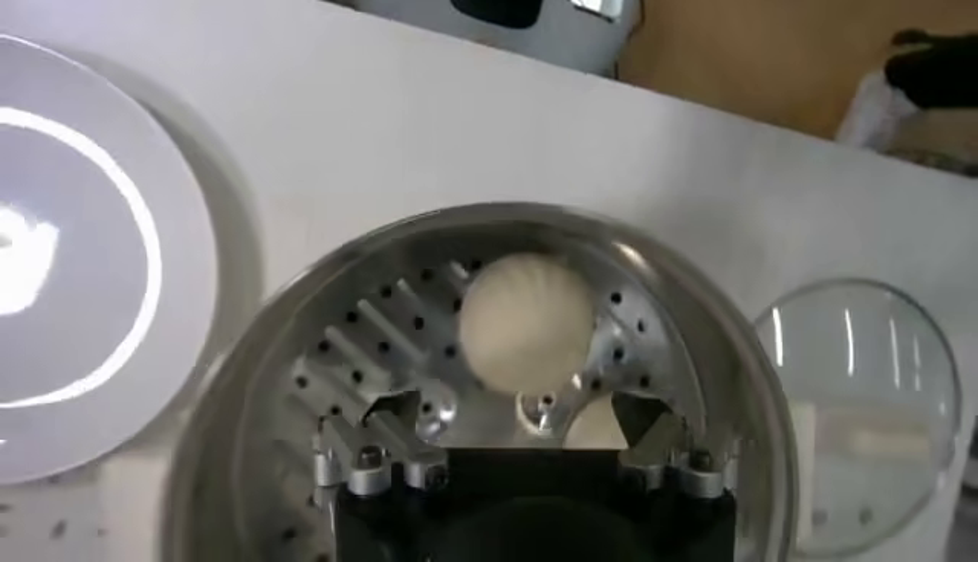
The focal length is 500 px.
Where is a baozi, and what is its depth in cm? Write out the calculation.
Pixel: (527, 321)
Opposite edges: (526, 252), (526, 391)
Apparent size = 391 - 252 = 139 px
Actual size ≈ 7.4 cm
Depth = focal length · actual size / apparent size = 500 · 7.4 / 139 = 26.6 cm
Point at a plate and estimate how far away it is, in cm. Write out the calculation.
Pixel: (77, 306)
Opposite edges: (108, 81), (108, 452)
Apparent size = 452 - 81 = 371 px
Actual size ≈ 27.8 cm
Depth = focal length · actual size / apparent size = 500 · 27.8 / 371 = 37.5 cm
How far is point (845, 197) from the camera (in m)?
0.50
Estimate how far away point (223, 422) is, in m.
0.25
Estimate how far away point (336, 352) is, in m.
0.28
